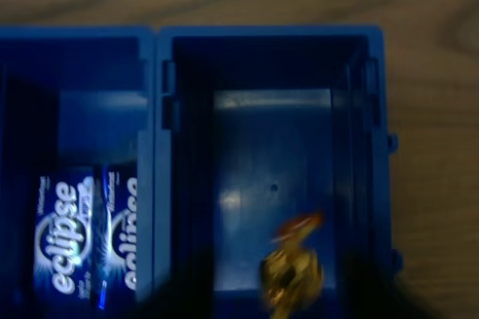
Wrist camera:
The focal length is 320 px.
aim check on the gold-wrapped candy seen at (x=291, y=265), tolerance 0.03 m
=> no
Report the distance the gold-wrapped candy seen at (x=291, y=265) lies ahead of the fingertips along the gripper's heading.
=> approximately 0.05 m
